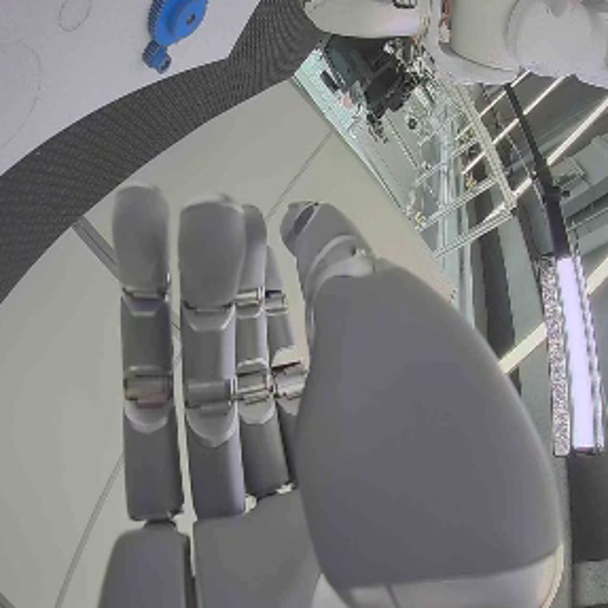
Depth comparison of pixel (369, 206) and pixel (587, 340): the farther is pixel (369, 206).
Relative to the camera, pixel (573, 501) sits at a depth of 1.53 m.
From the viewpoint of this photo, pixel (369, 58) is 1.69 m away.
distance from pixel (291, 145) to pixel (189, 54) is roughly 1.19 m
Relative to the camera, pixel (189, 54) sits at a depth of 0.27 m.
